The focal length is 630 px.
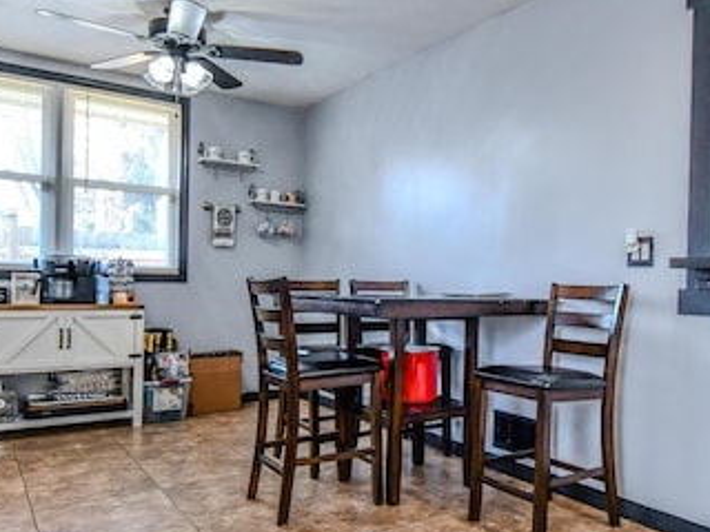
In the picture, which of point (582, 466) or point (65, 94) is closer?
point (582, 466)

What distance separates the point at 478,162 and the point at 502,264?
64 centimetres

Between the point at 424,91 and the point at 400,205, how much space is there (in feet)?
2.56

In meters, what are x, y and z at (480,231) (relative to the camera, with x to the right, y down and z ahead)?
(0.75, -0.20, 3.60)

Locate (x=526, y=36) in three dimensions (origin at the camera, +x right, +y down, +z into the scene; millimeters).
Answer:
(944, -1240, 3290)

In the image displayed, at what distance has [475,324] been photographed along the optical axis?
3.12m

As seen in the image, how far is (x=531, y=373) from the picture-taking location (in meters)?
2.62

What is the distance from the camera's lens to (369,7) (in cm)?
356

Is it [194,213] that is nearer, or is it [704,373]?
[704,373]

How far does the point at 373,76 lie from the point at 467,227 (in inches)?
65.0

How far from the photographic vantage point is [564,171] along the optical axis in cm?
301

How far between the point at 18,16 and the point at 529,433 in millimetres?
3828

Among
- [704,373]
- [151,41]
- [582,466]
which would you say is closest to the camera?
[704,373]

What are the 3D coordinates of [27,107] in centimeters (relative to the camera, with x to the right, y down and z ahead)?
(-226, -112, 486)

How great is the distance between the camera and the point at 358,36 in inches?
158

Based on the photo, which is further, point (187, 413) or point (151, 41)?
point (187, 413)

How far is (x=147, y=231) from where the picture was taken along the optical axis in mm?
5217

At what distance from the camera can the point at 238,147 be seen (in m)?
5.48

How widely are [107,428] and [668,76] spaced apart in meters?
4.12

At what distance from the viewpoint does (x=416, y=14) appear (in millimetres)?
3604

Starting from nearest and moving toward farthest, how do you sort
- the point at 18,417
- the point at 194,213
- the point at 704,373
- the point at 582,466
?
the point at 704,373 < the point at 582,466 < the point at 18,417 < the point at 194,213

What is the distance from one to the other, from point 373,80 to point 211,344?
8.20 ft

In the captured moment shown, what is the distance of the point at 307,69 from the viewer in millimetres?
4723
